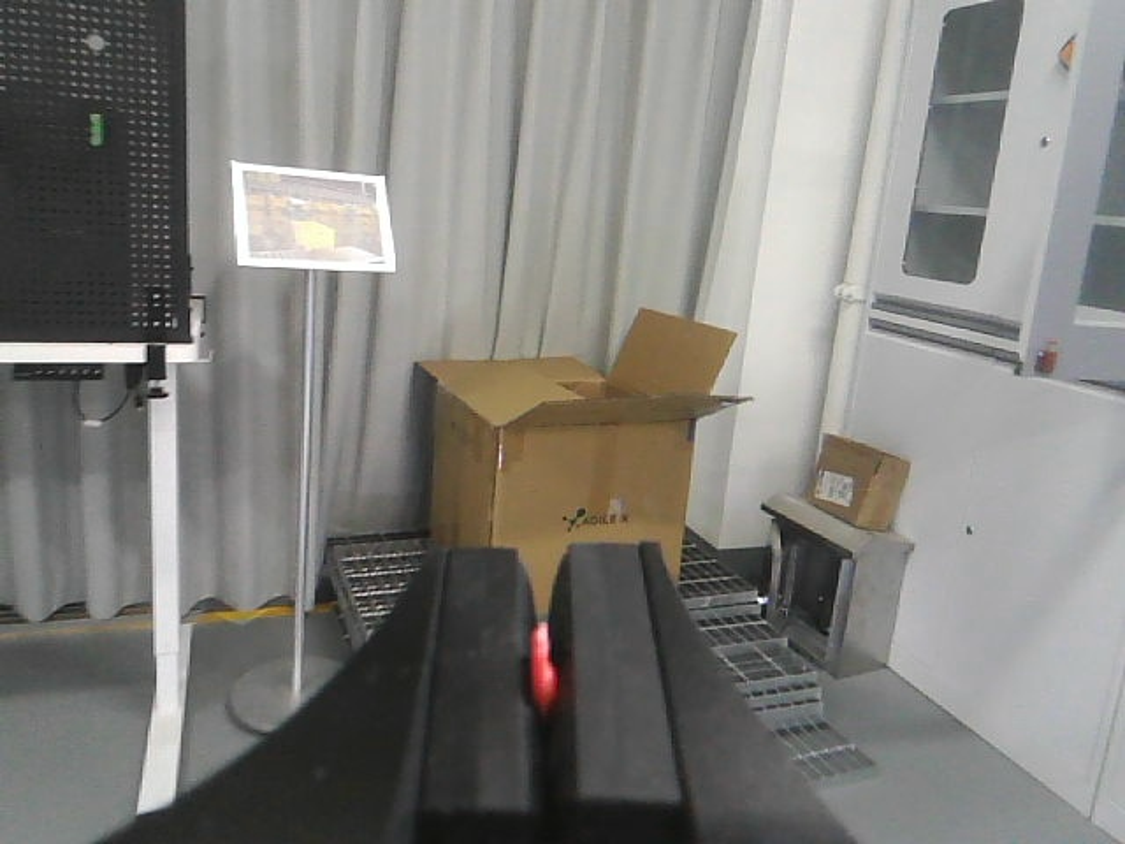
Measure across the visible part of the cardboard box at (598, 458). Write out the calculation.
True size ≈ 69.4 cm
Edges: (430, 499), (695, 436)
Apparent size = √((695 − 430)² + (499 − 436)²) = 272 px
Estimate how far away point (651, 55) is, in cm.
229.2
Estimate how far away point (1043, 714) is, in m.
1.87
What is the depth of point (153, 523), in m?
1.68
